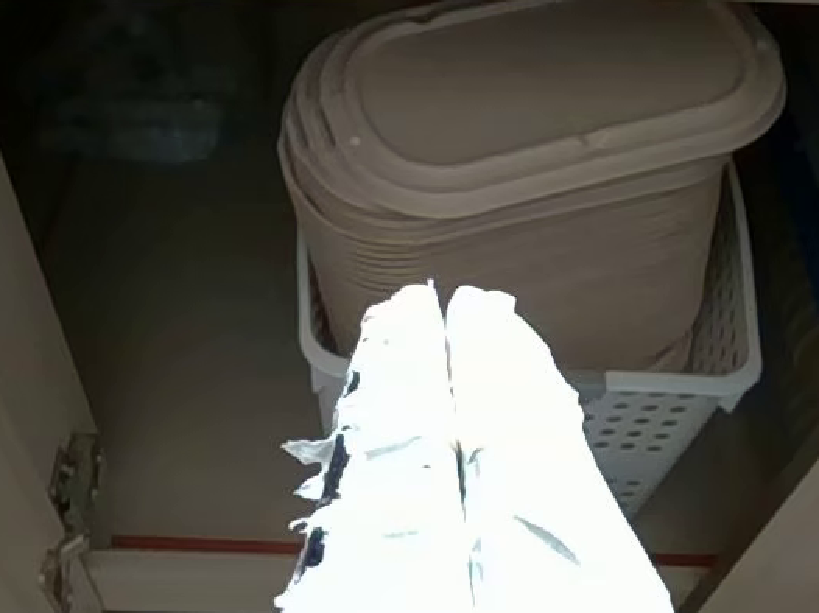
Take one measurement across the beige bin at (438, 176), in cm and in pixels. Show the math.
Actual size ≈ 22.7 cm
Opposite edges: (286, 170), (721, 188)
Size in the image = √((721 - 286)² + (188 - 170)²) = 435 px
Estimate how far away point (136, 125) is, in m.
0.93
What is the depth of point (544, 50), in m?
0.50
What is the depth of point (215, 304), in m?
0.84
